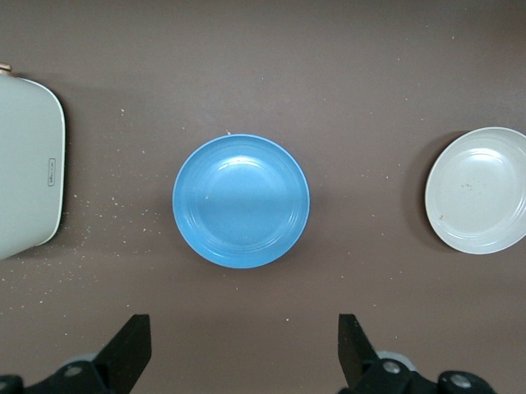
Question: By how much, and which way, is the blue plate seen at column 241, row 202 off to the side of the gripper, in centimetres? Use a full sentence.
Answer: Laterally, the blue plate seen at column 241, row 202 lies away from the gripper tips by 3cm left.

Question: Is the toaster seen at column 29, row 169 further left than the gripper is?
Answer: Yes.

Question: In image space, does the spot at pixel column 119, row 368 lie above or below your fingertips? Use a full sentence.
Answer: The spot at pixel column 119, row 368 appears below the fingertips in the frame.

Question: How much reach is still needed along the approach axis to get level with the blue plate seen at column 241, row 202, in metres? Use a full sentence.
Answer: Counting only the direction the gripper points, the blue plate seen at column 241, row 202 is ahead of the jaw tips by 0.32m.

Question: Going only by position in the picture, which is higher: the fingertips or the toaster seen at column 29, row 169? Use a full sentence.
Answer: In the picture, the toaster seen at column 29, row 169 appears higher than the fingertips.

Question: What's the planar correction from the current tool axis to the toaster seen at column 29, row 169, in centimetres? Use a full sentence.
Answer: The sideways and vertical offset from the gripper's axis to the toaster seen at column 29, row 169 is 27cm left and 8cm up.

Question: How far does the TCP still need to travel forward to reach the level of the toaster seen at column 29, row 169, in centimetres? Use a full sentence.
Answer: In the gripper's forward direction, the gap from the tips to the toaster seen at column 29, row 169 measures 22cm.

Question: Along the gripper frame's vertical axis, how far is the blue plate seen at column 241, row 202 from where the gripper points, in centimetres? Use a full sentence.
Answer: The gripper's vertical error to the blue plate seen at column 241, row 202, expressed in its own frame, is 3cm up.

